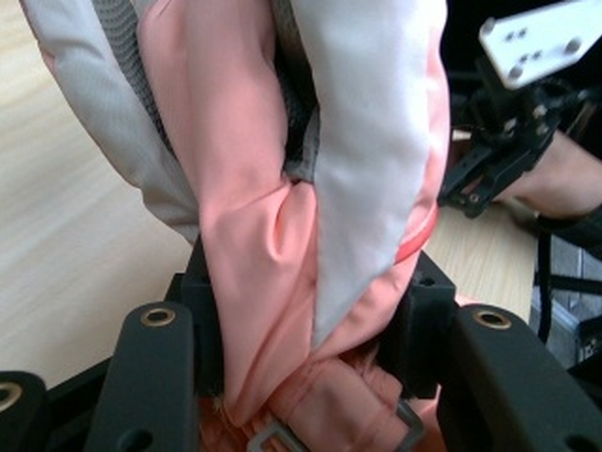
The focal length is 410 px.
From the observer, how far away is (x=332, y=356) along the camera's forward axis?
0.257 ft

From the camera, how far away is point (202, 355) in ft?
0.256

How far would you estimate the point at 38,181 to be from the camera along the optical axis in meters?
0.206

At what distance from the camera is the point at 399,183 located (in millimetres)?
69

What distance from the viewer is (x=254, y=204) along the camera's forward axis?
0.073 metres

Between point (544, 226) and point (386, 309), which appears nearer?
point (386, 309)

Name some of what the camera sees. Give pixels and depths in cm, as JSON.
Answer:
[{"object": "glove", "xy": [279, 234], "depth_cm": 7.3}]

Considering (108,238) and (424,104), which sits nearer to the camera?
(424,104)

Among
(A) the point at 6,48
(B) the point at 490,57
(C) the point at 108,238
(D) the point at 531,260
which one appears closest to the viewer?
(C) the point at 108,238

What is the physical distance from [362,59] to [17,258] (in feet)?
0.631

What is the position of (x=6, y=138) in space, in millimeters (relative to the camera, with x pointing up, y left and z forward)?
(48, 162, 209)

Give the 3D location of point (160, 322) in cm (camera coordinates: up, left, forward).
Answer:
(-1.7, 2.4, 6.8)

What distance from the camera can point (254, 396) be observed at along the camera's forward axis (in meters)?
0.076

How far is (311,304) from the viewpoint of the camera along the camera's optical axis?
7.4 centimetres

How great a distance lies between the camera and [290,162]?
0.079 m

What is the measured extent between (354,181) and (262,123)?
0.020m

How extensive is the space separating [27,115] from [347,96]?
0.761 feet

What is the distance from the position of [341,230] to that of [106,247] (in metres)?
0.174
